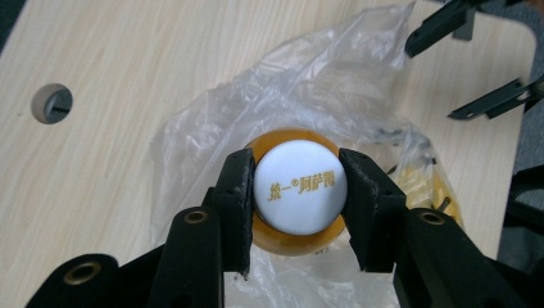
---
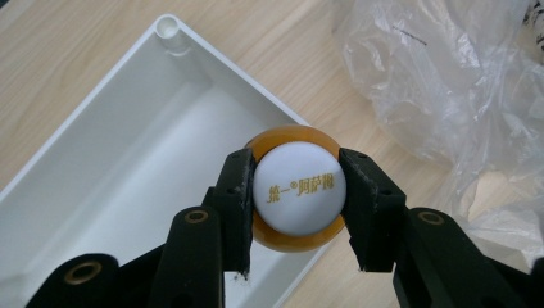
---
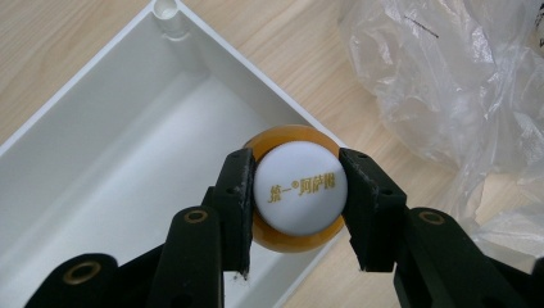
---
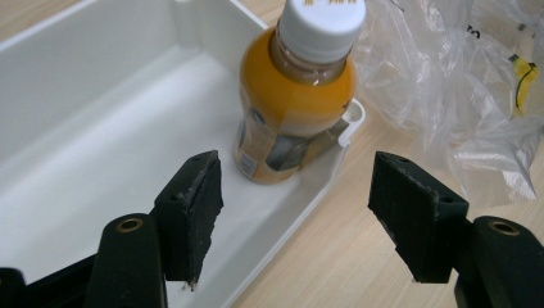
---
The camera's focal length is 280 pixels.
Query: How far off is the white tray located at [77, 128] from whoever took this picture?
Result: 23.8 centimeters
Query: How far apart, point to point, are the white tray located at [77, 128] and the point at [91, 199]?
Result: 6.4 centimeters
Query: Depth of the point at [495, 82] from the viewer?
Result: 22.6 centimeters
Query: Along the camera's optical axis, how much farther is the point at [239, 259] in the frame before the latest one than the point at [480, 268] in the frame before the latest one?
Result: 2.3 centimeters
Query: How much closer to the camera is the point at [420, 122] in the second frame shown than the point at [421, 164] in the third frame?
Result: 4.1 centimeters
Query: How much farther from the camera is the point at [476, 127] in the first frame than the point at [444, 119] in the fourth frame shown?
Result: 7.4 centimeters
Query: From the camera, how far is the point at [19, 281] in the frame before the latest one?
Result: 24.5 centimeters
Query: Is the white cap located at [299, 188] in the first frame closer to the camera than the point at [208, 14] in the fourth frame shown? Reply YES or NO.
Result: YES
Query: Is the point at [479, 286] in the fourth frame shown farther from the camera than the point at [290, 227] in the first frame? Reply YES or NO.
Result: NO
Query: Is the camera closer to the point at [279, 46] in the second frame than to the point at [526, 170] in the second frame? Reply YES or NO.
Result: NO
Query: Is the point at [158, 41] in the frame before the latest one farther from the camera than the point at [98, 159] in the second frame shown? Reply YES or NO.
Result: NO
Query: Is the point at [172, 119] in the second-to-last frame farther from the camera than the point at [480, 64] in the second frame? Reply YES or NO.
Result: YES
